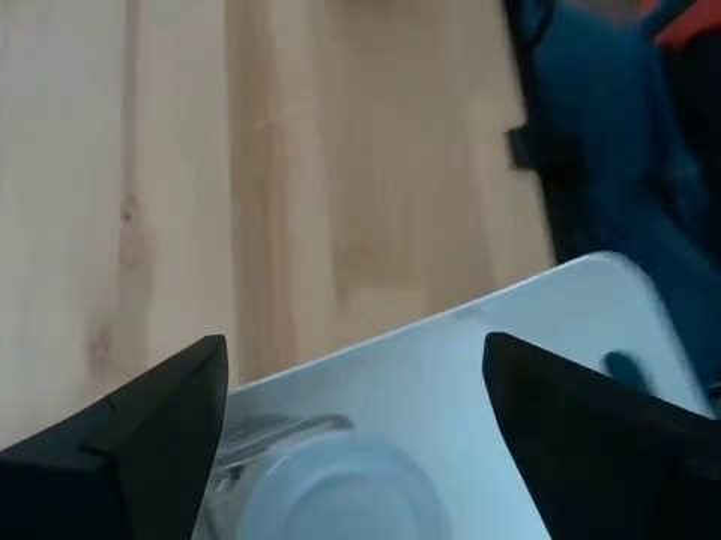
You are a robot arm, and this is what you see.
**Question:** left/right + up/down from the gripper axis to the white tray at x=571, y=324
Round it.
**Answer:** 0.10 m to the right / 0.03 m down

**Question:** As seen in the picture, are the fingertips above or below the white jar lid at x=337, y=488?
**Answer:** above

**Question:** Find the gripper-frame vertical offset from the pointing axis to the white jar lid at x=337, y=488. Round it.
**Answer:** 0.09 m down

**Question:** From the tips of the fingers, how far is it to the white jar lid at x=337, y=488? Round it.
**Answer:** about 0.11 m

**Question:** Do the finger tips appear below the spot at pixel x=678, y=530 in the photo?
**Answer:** no

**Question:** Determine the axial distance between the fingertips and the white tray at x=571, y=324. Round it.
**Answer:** about 0.08 m

